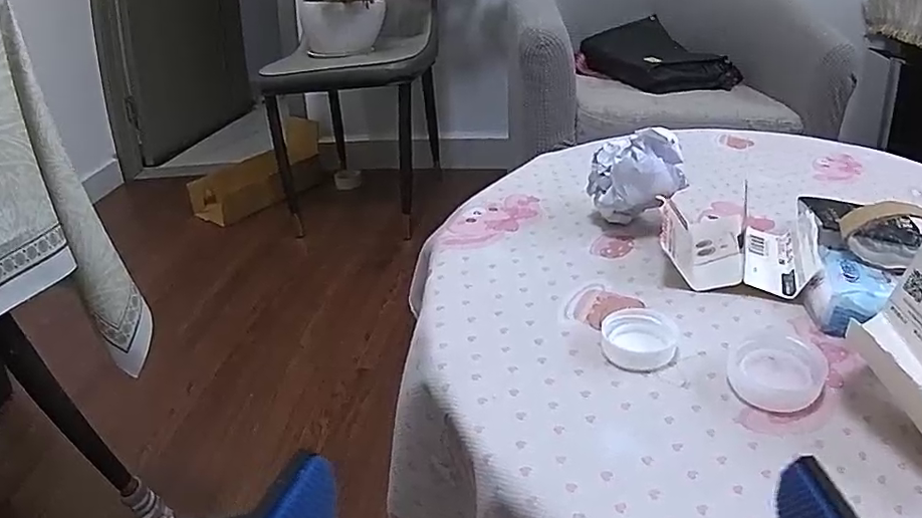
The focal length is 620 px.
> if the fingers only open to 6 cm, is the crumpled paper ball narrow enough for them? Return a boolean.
true
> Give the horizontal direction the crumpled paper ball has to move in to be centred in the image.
left
